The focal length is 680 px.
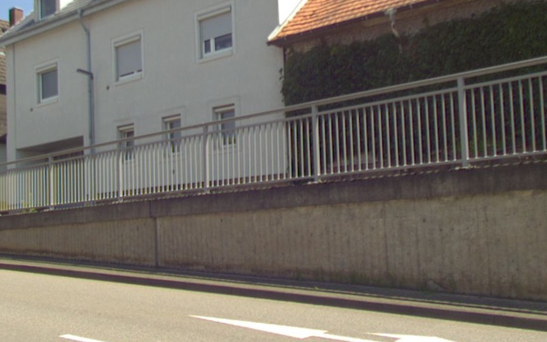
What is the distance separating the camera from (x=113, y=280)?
477 inches

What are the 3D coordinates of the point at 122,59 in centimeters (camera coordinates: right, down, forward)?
(-529, -376, 2353)

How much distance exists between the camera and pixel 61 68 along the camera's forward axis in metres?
25.4

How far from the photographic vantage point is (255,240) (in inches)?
456

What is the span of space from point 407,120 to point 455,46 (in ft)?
6.45

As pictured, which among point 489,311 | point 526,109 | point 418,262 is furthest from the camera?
point 526,109

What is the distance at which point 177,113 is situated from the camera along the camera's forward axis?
21.7 metres

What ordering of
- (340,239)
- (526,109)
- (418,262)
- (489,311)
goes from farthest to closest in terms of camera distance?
(526,109)
(340,239)
(418,262)
(489,311)

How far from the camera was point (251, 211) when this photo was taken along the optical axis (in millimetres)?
11535

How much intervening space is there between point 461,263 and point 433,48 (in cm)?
846

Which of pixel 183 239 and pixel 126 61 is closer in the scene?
pixel 183 239

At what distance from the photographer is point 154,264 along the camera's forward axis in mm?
13091

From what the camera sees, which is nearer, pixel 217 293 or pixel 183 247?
pixel 217 293

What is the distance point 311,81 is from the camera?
1862 centimetres

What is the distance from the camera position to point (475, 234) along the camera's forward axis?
30.6ft

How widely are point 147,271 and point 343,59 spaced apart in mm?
8064

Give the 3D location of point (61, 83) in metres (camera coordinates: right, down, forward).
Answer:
(-8.01, -3.20, 25.32)

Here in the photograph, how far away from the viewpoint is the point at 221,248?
39.5 feet

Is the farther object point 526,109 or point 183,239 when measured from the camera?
point 526,109

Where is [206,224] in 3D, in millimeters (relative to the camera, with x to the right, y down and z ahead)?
(-1232, 956, 12324)

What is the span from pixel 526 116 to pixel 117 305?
10.1 m

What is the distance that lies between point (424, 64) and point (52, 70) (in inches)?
596

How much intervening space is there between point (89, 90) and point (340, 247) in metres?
16.2
